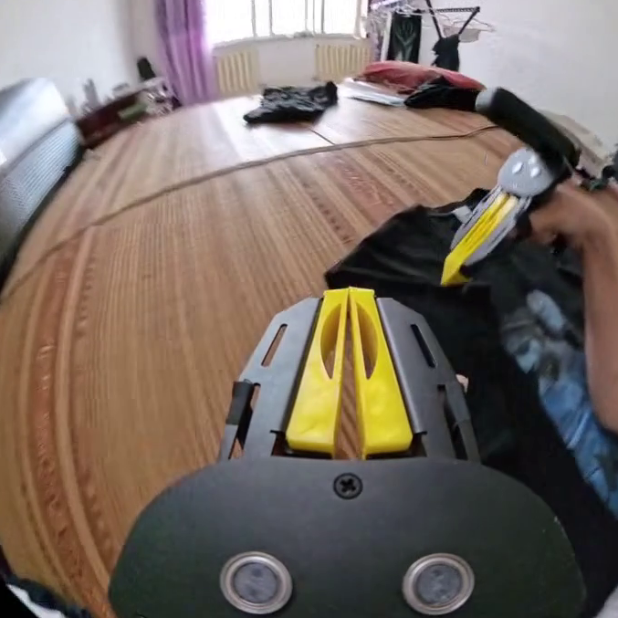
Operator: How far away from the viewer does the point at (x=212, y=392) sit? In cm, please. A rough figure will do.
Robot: 31
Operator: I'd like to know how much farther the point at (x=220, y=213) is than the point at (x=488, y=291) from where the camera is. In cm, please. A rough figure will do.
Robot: 16
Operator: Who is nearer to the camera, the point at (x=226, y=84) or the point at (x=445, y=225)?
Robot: point at (x=445, y=225)
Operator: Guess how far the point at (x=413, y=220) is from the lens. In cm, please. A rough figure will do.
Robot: 44
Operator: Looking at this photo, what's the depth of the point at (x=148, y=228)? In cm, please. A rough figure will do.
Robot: 50
